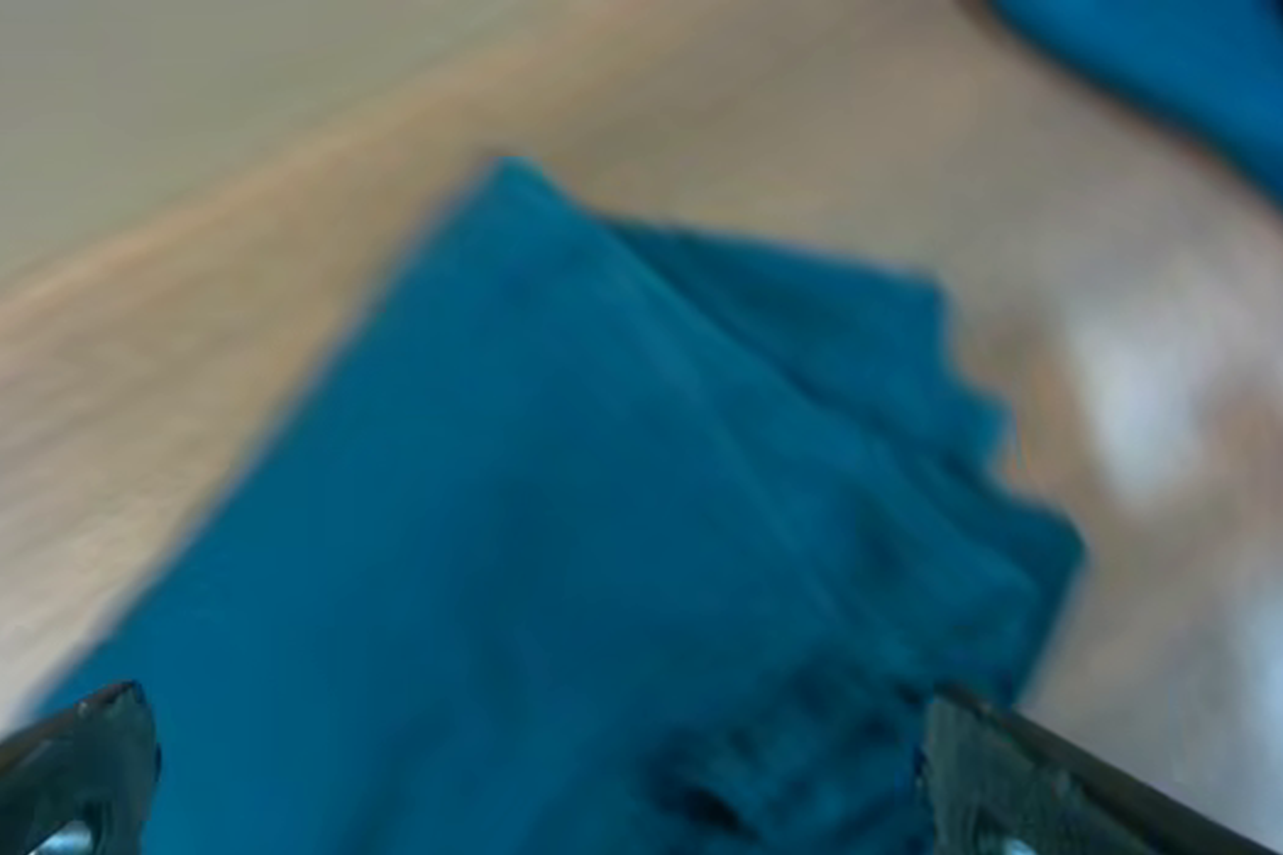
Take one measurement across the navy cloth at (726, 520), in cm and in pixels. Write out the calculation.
Real size ≈ 30.1 cm
Endpoints: (211, 520), (1059, 520)
Size in pixels = 1059 - 211 = 848 px
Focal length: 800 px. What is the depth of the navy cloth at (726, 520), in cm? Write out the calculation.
Distance from the camera = focal length × real size / size in pixels = 800 × 30.1 / 848 = 28.4 cm
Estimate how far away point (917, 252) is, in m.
0.323
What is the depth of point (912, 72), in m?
0.370
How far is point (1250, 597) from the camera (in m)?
0.252
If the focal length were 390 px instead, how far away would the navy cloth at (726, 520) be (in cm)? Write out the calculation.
Distance from the camera = focal length × real size / size in pixels = 390 × 30.1 / 848 = 13.8 cm
